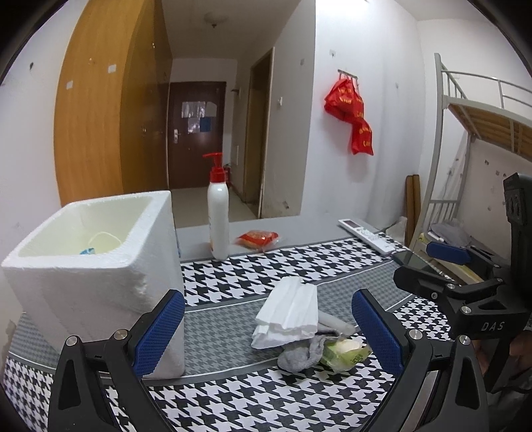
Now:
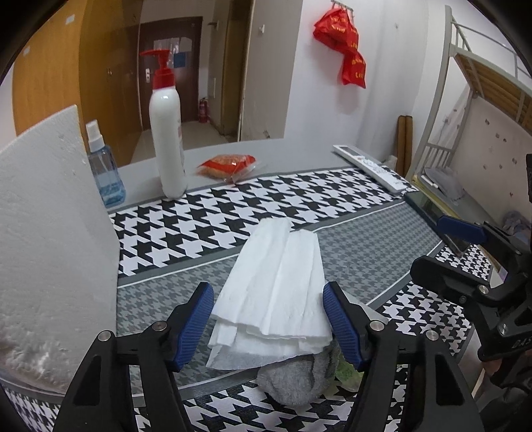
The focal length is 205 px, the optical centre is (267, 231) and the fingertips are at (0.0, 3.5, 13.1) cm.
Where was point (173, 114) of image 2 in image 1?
[225, 202]
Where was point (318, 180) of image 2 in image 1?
[324, 250]
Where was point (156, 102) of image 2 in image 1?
[213, 191]
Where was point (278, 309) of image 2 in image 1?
[291, 317]
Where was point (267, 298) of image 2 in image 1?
[286, 313]
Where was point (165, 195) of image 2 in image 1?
[214, 257]
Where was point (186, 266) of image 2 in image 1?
[233, 303]
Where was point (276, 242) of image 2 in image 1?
[291, 288]
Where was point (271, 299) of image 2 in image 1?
[288, 314]
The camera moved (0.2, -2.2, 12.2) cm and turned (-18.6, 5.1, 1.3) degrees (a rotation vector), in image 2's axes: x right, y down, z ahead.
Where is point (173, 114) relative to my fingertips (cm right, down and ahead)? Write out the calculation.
Match in image 1: (225, 202)
Lens distortion: too large to triangulate
Depth ≈ 18.7 cm
Right of the camera ≈ -10.7 cm
Down from the camera ≈ -13.3 cm
Offset = (right, down, depth) - fingertips = (-10.7, -13.3, 18.7) - (0.0, 3.5, 13.1) = (-10.7, -16.8, 5.6) cm
If I closed now, would that point be between the fingertips? no
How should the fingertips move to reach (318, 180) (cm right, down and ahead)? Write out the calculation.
Match in image 1: (324, 250)
Lens distortion: small
With the camera's turn undone = (324, 250) rotated by (18.6, -5.1, -1.3) degrees = (305, 182)
Shift in x = 305 - 318 = -13 px
Pixels from centre = 305 - 267 = 38 px
Depth = (focal length * move right - pixels from centre * move ahead) / shift = (205 * 0.2 - 38 * 12.2) / (-13) = (41 - 463.6) / (-13) = -422.6 / (-13) = 32.5 cm
Right of the camera ≈ 8.4 cm
Down from the camera ≈ -8.4 cm
Offset = (right, down, depth) - fingertips = (8.4, -8.4, 32.5) - (0.0, 3.5, 13.1) = (8.4, -11.9, 19.4) cm
If I closed now, would that point be between the fingertips? no
